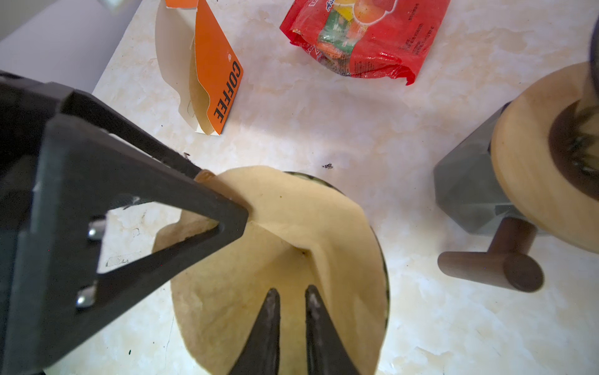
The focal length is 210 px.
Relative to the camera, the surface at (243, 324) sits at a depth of 11 centimeters.
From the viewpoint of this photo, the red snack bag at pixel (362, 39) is 24 centimeters away.
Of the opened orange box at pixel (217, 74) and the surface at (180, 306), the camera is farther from the opened orange box at pixel (217, 74).
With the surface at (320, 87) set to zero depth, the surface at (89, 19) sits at 17 centimeters.
